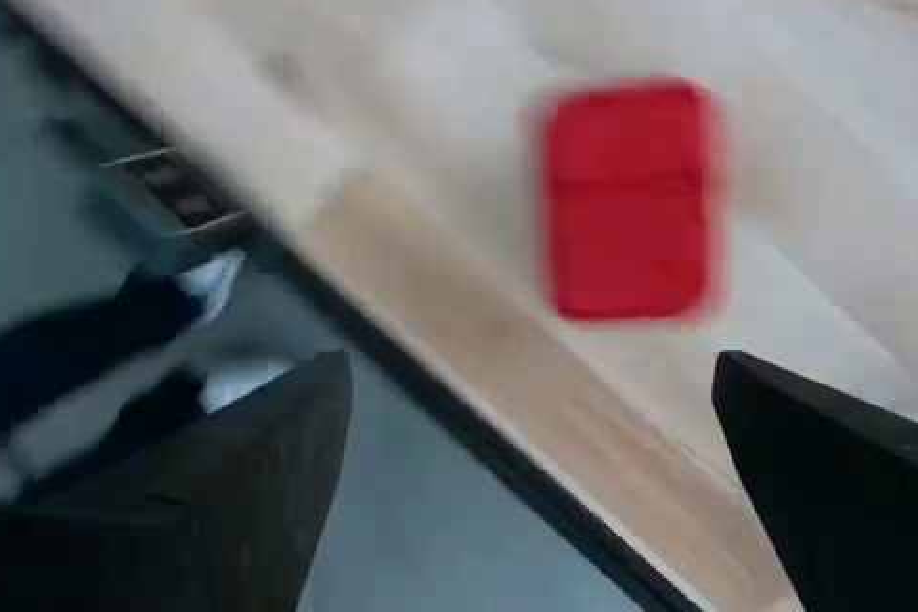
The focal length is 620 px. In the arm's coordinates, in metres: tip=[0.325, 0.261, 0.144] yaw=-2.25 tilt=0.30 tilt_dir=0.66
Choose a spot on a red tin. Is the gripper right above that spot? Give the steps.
Red tin: pixel (632, 201)
Where the gripper would land: (588, 270)
Offset right in the picture ≈ 0.011 m
Offset up in the picture ≈ 0.020 m
Picture right, in the arm's axes = (cos(yaw), sin(yaw)) = (cos(-2.25), sin(-2.25)) = (-0.628, -0.778)
Picture up, in the arm's axes = (-sin(yaw), cos(yaw)) = (0.778, -0.628)
Move = offset right * picture right + offset up * picture up = 0.011 * (-0.628, -0.778) + 0.020 * (0.778, -0.628) = (0.009, -0.021) m
Target = tip + move = (0.325, 0.261) + (0.009, -0.021) = (0.334, 0.240) m
Length of the move = sqrt(0.009^2 + (-0.021)^2) = 0.023 m
Lined up (within 0.02 m)? 0.023 >= 0.02, so no
